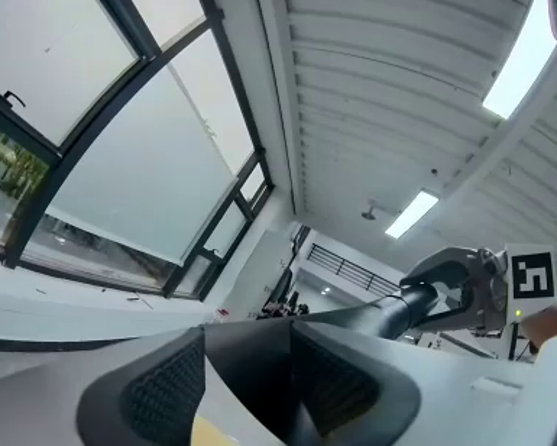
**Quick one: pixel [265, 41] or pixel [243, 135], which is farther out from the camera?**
Pixel [243, 135].

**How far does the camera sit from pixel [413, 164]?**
7.0 ft.

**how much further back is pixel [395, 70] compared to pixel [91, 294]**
0.9 ft.

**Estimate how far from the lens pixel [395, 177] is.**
8.0 ft.

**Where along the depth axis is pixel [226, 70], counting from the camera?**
5.5 ft.

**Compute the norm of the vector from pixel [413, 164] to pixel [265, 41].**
6.0 ft.

